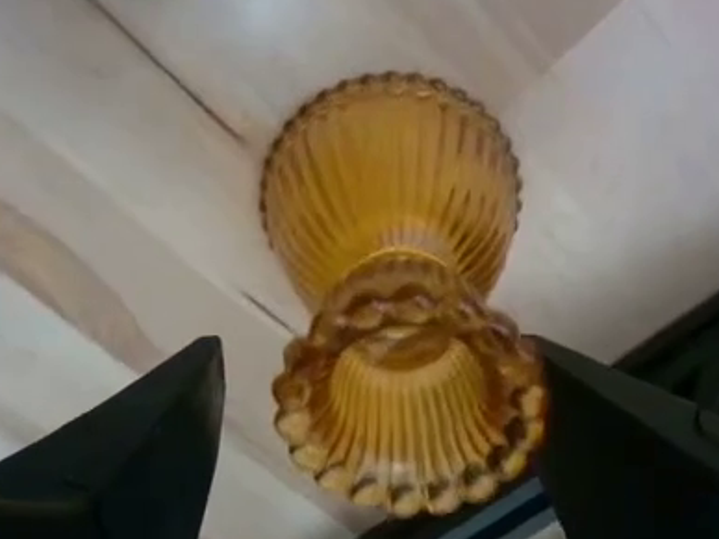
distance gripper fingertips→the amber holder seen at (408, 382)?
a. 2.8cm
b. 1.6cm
b
